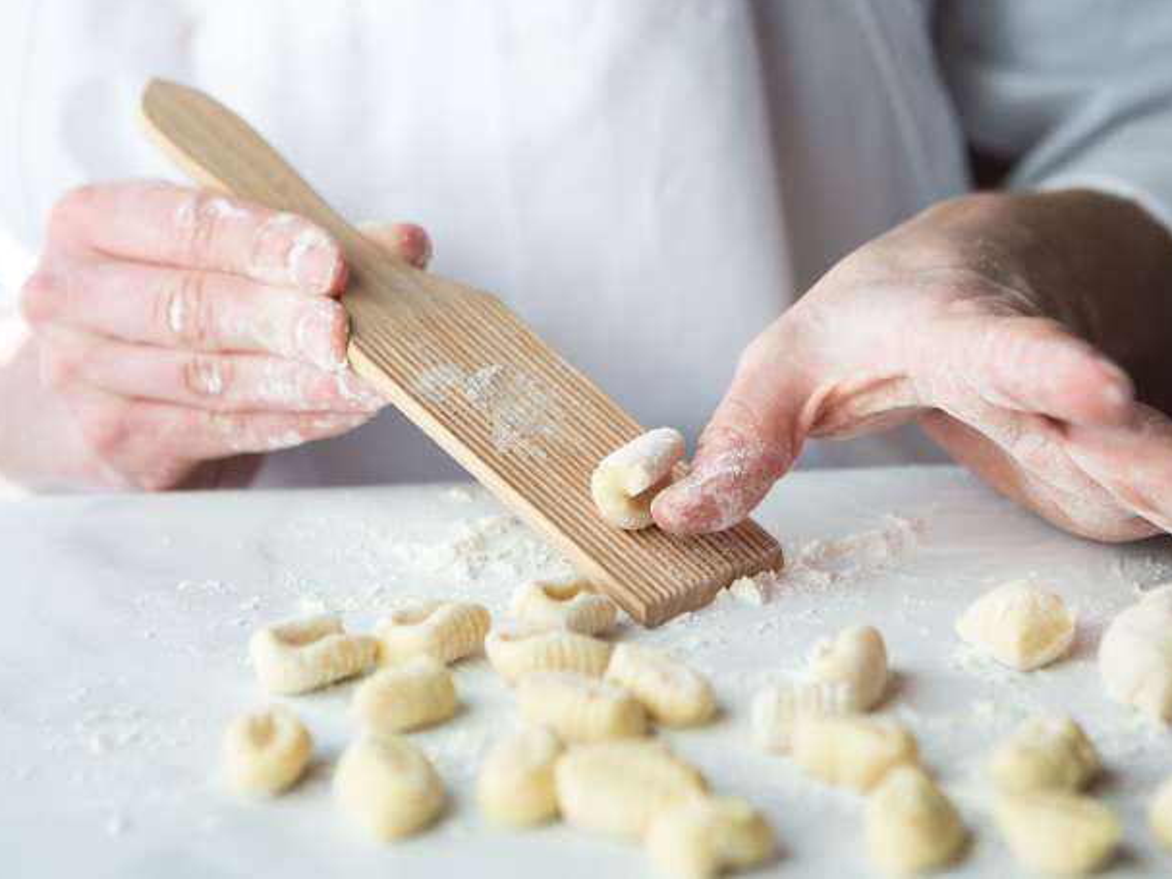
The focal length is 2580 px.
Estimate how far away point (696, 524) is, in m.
0.615
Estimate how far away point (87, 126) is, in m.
0.778
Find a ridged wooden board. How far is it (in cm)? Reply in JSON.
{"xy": [474, 377], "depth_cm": 64.5}
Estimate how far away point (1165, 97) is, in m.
0.879
